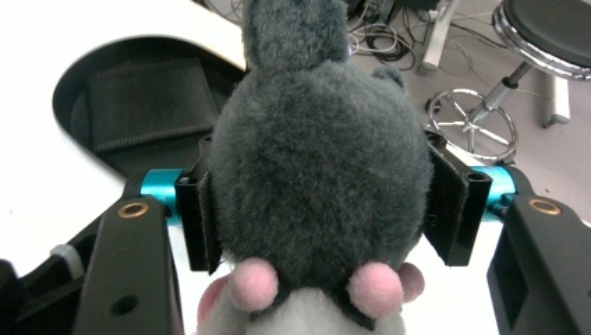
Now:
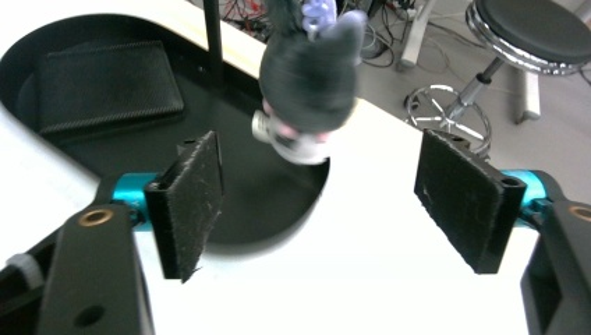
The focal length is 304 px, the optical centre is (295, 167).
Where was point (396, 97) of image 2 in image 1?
[418, 100]
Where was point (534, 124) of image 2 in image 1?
[563, 128]
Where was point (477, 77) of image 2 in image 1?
[503, 81]
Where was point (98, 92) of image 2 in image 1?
[142, 110]
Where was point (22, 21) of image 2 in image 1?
[73, 42]
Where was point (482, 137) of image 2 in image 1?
[508, 142]
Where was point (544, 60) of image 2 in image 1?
[576, 65]
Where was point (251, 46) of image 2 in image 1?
hidden
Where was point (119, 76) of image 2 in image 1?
[161, 94]
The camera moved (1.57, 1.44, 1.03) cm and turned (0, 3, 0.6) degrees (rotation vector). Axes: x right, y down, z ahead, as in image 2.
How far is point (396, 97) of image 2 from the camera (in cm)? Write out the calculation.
Match in image 1: (418, 100)
Lens distortion: small
With the camera's turn undone = (418, 100) rotated by (0, -3, -0.6) degrees = (399, 100)
Shift in x = 399 - 396 = 3 px, too small to triangulate
Depth: about 130.6 cm
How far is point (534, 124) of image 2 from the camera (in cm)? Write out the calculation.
Match in image 1: (563, 128)
Lens distortion: small
With the camera's turn undone = (563, 128) rotated by (0, -3, -0.6) degrees = (536, 127)
Shift in y = 127 - 124 = 3 px, too small to triangulate
Depth: about 135.2 cm
